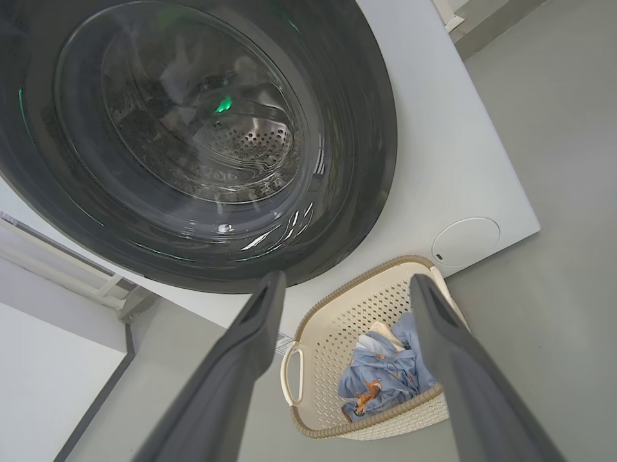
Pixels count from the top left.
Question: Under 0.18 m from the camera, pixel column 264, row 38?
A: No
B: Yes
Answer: A

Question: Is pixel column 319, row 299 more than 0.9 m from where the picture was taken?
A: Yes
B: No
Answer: B

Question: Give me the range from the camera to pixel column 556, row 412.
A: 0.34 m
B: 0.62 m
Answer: A

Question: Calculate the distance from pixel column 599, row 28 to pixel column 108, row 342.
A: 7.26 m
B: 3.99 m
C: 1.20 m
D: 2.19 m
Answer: D

